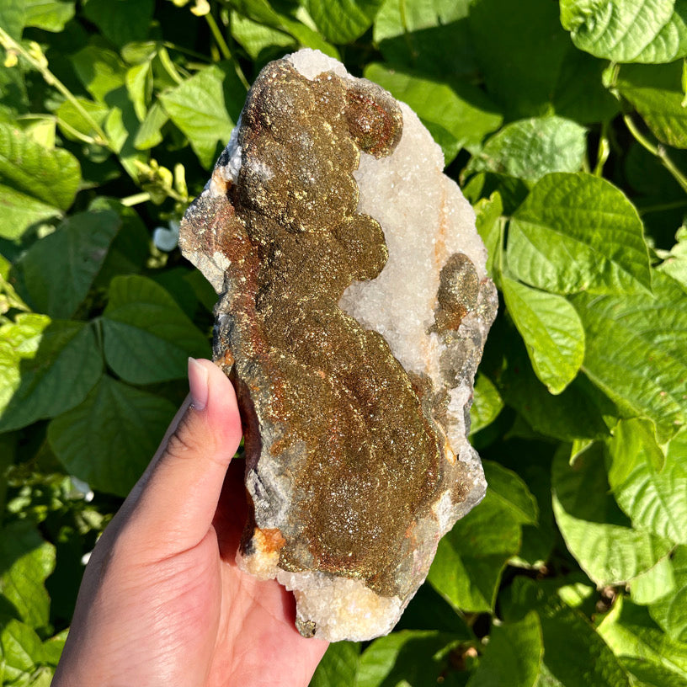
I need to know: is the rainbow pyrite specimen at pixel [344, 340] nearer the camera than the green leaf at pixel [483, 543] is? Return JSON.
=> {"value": true}
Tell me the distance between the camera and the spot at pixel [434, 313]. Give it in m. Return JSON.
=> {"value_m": 0.333}
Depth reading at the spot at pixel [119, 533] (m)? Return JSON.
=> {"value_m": 0.319}
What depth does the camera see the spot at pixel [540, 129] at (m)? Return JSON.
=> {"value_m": 0.398}
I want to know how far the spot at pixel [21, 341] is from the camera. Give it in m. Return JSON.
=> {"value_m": 0.376}
